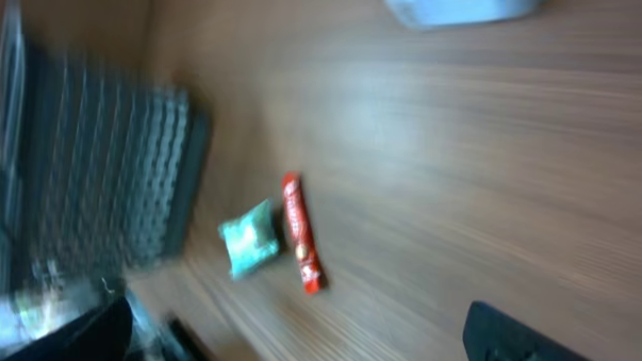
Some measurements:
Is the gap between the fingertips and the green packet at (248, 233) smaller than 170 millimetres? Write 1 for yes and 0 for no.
0

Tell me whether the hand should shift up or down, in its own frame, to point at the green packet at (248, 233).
down

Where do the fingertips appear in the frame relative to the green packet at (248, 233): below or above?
below

